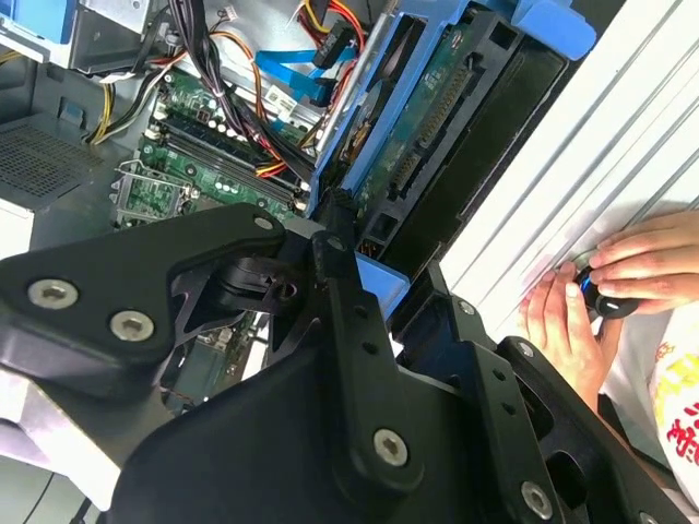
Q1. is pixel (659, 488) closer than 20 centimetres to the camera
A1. yes

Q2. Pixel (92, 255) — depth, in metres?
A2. It's 0.074 metres away.

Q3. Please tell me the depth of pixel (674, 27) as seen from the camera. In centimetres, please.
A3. It's about 36.6 centimetres away.

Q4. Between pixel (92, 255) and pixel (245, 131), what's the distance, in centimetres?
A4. Best guess: 29.9 centimetres.

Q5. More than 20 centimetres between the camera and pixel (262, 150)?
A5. yes

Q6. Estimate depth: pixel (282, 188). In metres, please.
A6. Estimated at 0.419 metres.

